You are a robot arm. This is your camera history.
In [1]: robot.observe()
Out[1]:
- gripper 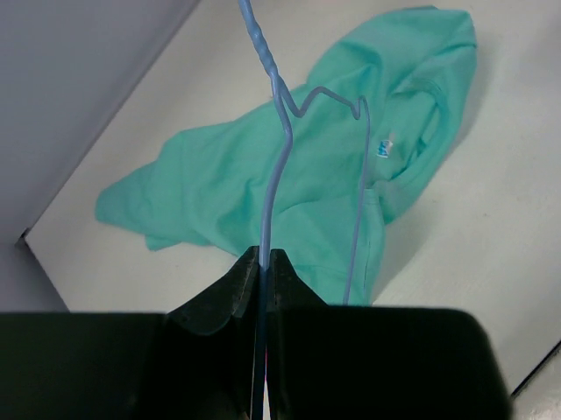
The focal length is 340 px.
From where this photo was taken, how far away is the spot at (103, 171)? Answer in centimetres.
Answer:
61.0
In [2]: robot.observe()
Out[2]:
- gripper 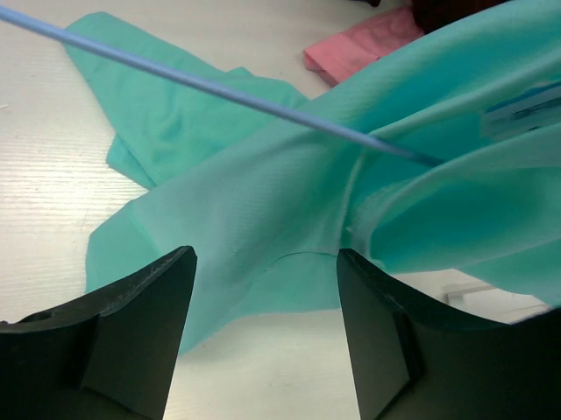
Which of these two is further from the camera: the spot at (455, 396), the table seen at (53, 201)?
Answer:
table seen at (53, 201)
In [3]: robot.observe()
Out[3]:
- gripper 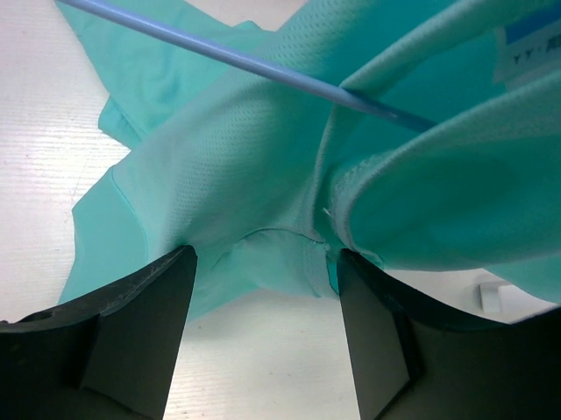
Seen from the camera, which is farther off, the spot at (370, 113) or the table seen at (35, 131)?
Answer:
table seen at (35, 131)
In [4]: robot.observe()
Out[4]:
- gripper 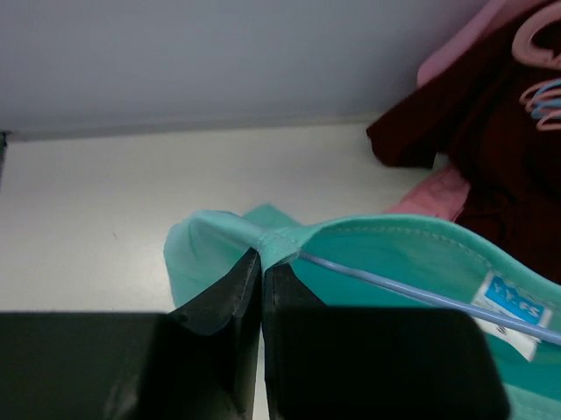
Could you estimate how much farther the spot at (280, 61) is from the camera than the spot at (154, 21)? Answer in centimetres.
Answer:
9.1
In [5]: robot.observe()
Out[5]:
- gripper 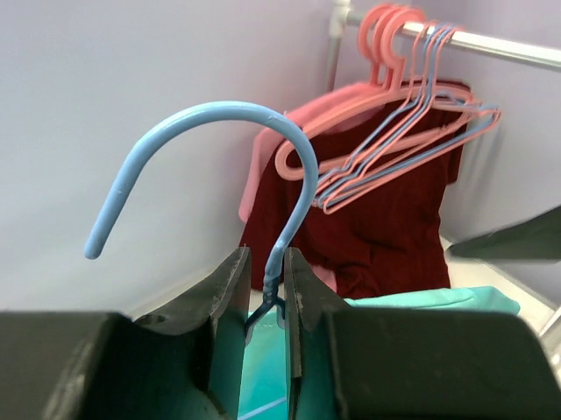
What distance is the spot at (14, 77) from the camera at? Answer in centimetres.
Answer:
37.9
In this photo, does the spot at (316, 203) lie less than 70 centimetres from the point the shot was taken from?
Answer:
yep
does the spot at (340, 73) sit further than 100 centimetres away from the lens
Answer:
nope
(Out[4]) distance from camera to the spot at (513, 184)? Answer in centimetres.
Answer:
55.3
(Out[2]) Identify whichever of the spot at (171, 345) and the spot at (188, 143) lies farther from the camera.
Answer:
spot at (188, 143)
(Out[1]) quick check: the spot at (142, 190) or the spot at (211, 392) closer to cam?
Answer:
spot at (211, 392)
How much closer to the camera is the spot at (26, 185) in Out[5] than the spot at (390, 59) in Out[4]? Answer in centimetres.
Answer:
11.0
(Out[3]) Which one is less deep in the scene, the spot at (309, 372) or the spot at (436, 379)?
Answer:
spot at (436, 379)
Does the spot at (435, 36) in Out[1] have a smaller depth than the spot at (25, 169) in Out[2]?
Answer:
nope
